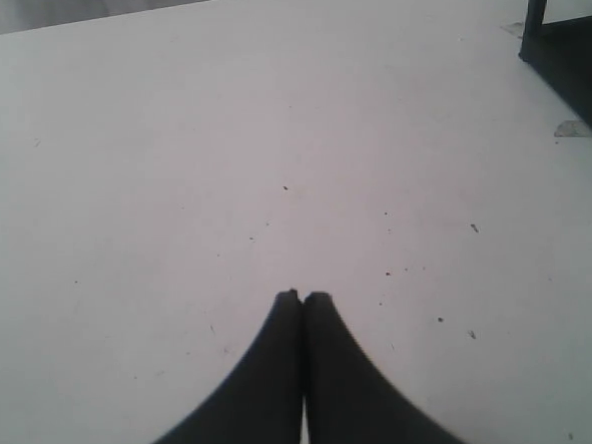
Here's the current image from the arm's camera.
How much distance separates the camera from point 206,307, in millimeters?
=> approx. 309mm
Tell me which of point 91,17 and point 226,326 sits nearer to the lens.
=> point 226,326
Measure point 364,154 to point 79,432, straight line. [millimeters]
=> approx. 275mm
Taking depth into account, what's the distance between point 185,24 and point 206,307, in millimeters?
=> approx. 466mm
Depth-wise, how much farther is point 259,42 than point 79,432, in millimeters?
=> approx. 315mm
What is the distance between the camera and point 364,154, in millimeters?
=> approx. 406mm
At what distance from the camera does point 185,24 appear, in millimeters?
=> approx. 642mm
